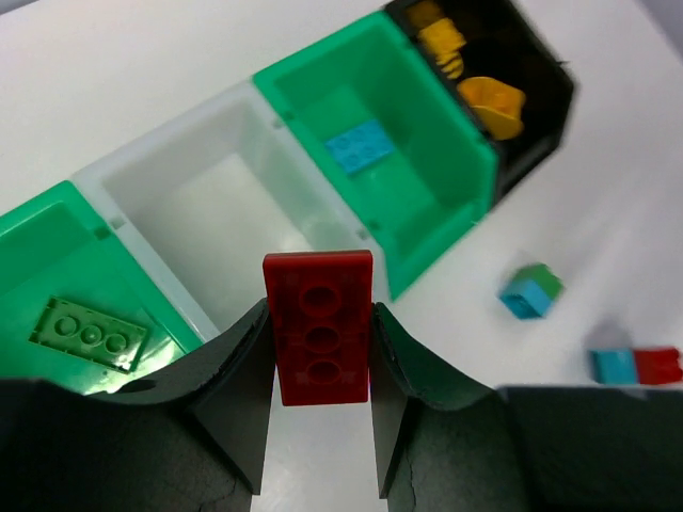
At what distance from the camera does the spot at pixel <394, 444> appear, in inches? Leave out the unit. Answer: 3.0
I need to know if the spot at pixel <164, 47> is closer than 9 inches to the camera. (Y/N) Answer: N
Is the spot at pixel <45, 293> more remote from the camera than the spot at pixel <208, 18>? (Y/N) Answer: N
distance from camera to the spot at pixel <142, 221>, in inches? Leave out the unit. Answer: 11.8
How far does the spot at pixel <236, 70> lie from the point of view of this shot, in inches? Leave out the unit. Answer: 13.6
How much distance lies between the spot at pixel <236, 70> and the spot at pixel <164, 47>, point to point, in inches? Leave out the unit. Answer: 2.3
Compute the depth of the spot at pixel <584, 142> in camera coordinates. Use inches. Leave out the unit. Answer: 17.8
What is the Euclidean distance between the spot at pixel <142, 221> and the spot at pixel <394, 444>, in inches? Leave out the unit. Answer: 11.0
